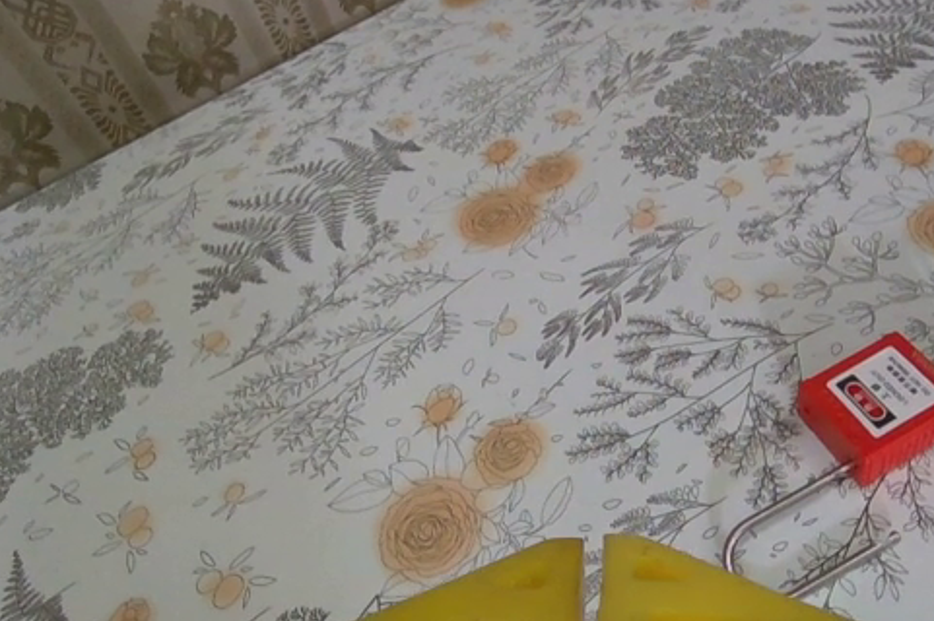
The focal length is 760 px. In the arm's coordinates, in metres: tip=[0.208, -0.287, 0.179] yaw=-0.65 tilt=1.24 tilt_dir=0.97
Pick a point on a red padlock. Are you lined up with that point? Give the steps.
Red padlock: at (884, 404)
Going straight down, the gripper lands: below the picture
Gap right in the picture ≈ 0.087 m
Gap up in the picture ≈ 0.117 m
Picture right, in the arm's axes = (cos(yaw), sin(yaw)) = (cos(-0.65), sin(-0.65)) = (0.796, -0.605)
Picture up, in the arm's axes = (-sin(yaw), cos(yaw)) = (0.605, 0.796)
Move = gap right · picture right + gap up · picture up = 0.087 · (0.796, -0.605) + 0.117 · (0.605, 0.796) = (0.140, 0.040) m
Target = tip + move = (0.208, -0.287) + (0.140, 0.040) = (0.348, -0.247) m
Distance to move = √(0.140² + 0.040²) = 0.146 m
Lined up (within 0.02 m)? 0.146 ≥ 0.02, so no
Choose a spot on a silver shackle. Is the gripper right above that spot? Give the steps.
Silver shackle: at (781, 519)
Going straight down, the gripper lands: below the picture
Gap right in the picture ≈ 0.046 m
Gap up in the picture ≈ 0.089 m
Picture right, in the arm's axes = (cos(yaw), sin(yaw)) = (cos(-0.65), sin(-0.65)) = (0.796, -0.605)
Picture up, in the arm's axes = (-sin(yaw), cos(yaw)) = (0.605, 0.796)
Move = gap right · picture right + gap up · picture up = 0.046 · (0.796, -0.605) + 0.089 · (0.605, 0.796) = (0.090, 0.043) m
Target = tip + move = (0.208, -0.287) + (0.090, 0.043) = (0.298, -0.244) m
Distance to move = √(0.090² + 0.043²) = 0.100 m
Lined up (within 0.02 m)? 0.100 ≥ 0.02, so no
